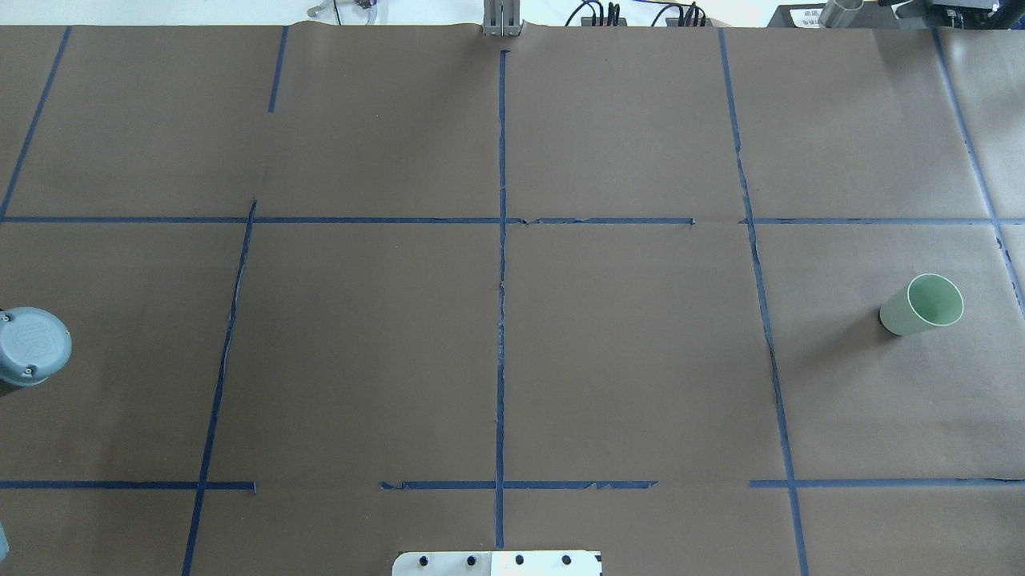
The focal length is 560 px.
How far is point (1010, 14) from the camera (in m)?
1.112
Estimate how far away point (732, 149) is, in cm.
94.5
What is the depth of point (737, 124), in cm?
97.1
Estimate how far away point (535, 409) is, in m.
0.792
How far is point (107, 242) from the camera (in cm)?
87.6
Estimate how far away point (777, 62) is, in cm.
101.6
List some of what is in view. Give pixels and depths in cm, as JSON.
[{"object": "small metal cup", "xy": [836, 14], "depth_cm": 107.5}]
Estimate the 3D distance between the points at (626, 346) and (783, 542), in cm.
32.6
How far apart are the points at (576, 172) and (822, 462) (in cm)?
56.7
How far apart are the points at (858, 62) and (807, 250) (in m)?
0.414
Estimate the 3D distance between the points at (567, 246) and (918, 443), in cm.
57.4
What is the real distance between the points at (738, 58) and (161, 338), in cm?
107.6
